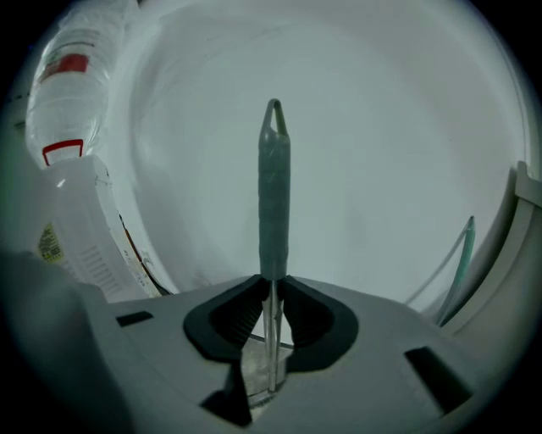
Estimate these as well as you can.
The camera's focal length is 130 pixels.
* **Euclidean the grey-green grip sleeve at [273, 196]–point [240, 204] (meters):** 0.13
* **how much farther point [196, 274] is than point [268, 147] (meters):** 0.27
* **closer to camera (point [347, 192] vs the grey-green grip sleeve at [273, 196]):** grey-green grip sleeve at [273, 196]
